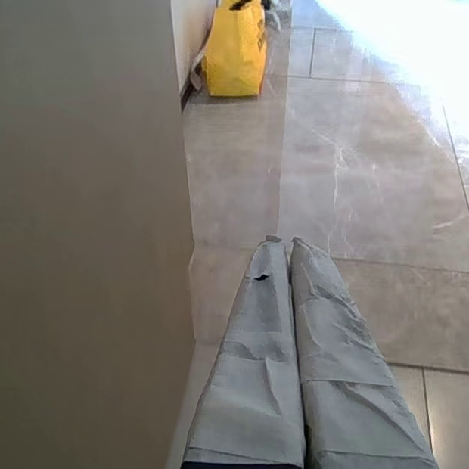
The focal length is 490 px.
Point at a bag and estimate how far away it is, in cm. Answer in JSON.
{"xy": [234, 63], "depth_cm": 142.2}
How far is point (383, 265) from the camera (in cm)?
104.0
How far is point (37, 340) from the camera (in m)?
0.321
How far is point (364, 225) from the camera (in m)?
1.126
